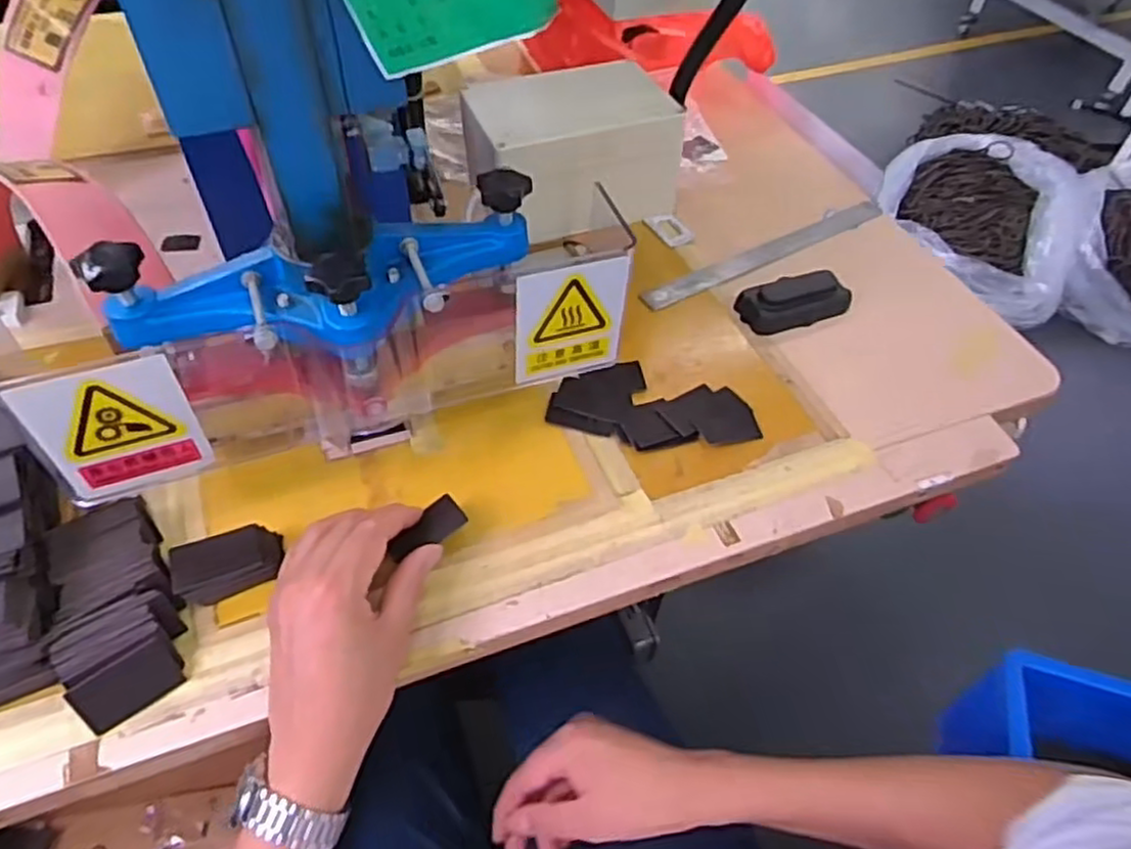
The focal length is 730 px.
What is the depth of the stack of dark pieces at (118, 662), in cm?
44.8
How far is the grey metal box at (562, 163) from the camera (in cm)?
60.9
